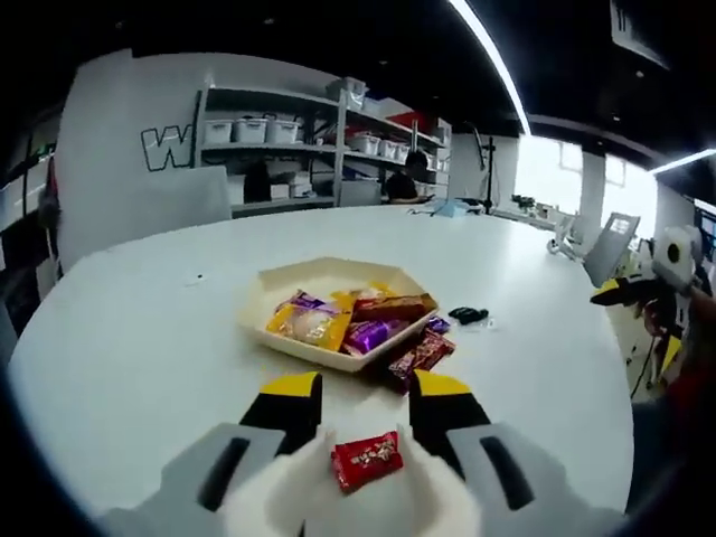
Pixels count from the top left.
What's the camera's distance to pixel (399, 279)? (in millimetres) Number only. 307
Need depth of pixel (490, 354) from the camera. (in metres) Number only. 0.201
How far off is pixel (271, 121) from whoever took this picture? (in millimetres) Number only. 1749
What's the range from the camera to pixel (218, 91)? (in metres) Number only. 1.260
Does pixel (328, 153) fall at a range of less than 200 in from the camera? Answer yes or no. yes
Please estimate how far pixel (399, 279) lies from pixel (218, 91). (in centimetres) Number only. 217.2
